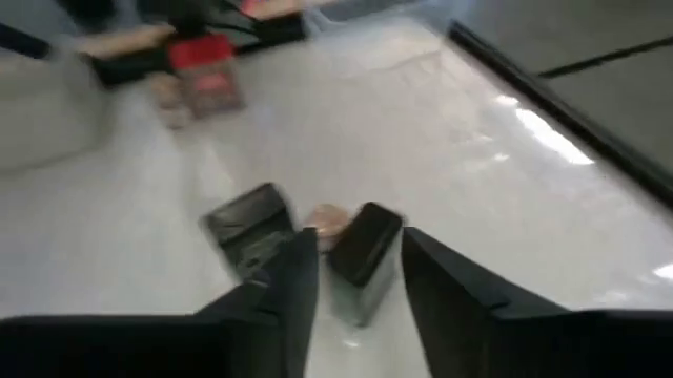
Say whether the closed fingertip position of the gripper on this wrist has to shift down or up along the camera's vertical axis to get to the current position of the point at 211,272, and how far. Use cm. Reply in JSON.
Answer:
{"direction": "down", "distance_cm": 5.4}

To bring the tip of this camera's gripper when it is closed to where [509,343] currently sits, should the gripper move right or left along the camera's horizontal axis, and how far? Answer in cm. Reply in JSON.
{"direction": "right", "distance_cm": 1.7}

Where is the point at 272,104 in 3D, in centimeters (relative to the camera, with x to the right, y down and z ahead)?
(-7.7, -10.6, 43.4)

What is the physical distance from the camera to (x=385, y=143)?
1.258 ft

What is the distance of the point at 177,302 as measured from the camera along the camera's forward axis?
0.280 metres

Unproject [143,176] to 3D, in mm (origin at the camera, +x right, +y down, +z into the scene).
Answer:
(-205, -12, 368)

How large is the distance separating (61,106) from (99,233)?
15.3cm

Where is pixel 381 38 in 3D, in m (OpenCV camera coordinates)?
(0.073, -0.231, 0.525)

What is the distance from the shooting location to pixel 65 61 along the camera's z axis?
1.321 feet

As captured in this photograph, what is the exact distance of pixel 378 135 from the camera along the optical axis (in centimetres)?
39.1

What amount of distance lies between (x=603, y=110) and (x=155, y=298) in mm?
1843

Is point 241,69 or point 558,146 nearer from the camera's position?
point 558,146

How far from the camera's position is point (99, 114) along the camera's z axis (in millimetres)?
440

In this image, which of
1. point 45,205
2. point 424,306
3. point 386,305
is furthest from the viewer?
point 45,205

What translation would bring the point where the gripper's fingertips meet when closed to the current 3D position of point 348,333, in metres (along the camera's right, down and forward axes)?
(0.001, 0.092, 0.150)

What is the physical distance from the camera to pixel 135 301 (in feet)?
0.924

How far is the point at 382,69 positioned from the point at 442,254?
1.409 ft

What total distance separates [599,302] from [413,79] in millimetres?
319

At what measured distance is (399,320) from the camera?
26.4 centimetres

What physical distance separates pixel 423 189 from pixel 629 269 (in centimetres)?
18.0

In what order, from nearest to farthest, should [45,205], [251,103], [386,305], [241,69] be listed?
1. [386,305]
2. [45,205]
3. [251,103]
4. [241,69]

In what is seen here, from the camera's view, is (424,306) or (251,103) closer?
(424,306)

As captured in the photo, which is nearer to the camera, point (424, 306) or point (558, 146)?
point (424, 306)

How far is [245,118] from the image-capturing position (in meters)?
0.420

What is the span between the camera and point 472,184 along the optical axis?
34.5 cm

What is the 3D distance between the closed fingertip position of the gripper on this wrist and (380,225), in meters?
0.122

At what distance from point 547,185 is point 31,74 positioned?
21.48 inches
